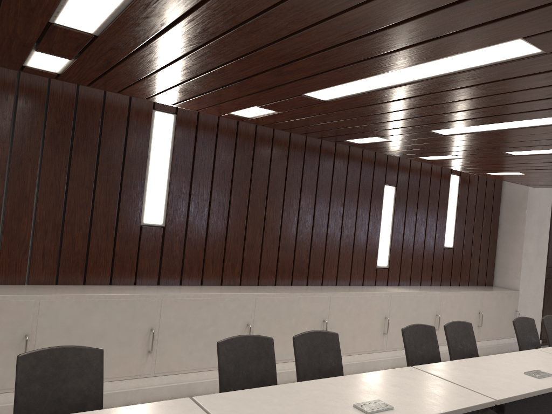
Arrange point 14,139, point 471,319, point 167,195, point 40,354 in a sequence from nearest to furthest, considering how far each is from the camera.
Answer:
1. point 40,354
2. point 14,139
3. point 167,195
4. point 471,319

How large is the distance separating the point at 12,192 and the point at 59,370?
81.4 inches

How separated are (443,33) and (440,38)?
0.17ft

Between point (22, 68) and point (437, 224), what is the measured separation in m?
5.40

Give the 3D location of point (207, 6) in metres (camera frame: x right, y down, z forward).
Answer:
(-0.28, -0.81, 1.94)

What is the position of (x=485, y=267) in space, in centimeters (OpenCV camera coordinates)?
(325, 93, 740)

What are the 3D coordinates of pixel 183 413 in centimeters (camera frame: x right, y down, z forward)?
(-39, 86, 200)

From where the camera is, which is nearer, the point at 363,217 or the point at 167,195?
the point at 167,195

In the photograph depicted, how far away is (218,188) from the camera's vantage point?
476cm

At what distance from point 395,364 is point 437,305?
0.99 m

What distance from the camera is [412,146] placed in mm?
4697

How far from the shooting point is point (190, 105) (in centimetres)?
384

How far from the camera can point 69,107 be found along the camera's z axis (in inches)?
156

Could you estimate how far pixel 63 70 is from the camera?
320cm

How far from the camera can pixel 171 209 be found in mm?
4487

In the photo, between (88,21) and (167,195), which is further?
(167,195)

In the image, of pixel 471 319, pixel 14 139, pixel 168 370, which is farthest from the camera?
pixel 471 319

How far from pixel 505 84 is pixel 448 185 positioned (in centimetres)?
444

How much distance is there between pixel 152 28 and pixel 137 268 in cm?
260

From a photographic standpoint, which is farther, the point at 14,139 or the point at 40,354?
the point at 14,139

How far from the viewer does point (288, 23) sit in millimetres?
2039

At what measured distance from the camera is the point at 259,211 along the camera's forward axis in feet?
16.5

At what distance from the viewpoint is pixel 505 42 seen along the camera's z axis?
6.64 feet
